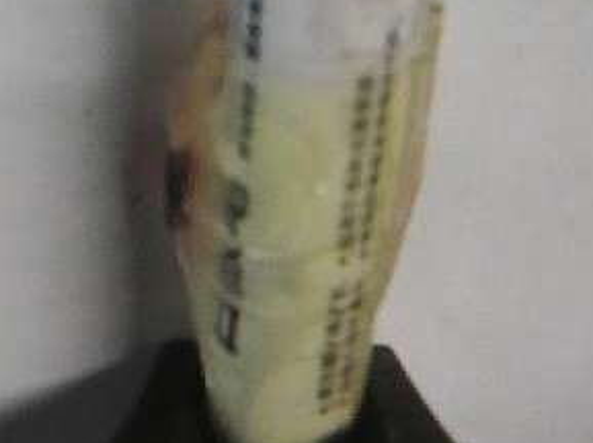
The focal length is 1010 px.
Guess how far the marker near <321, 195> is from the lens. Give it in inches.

About 3.3 inches.

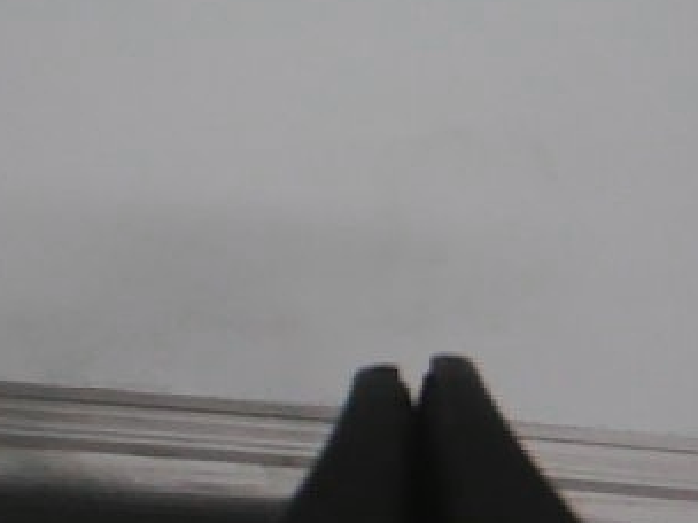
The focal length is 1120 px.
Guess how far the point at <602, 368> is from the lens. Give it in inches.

About 8.5 inches.

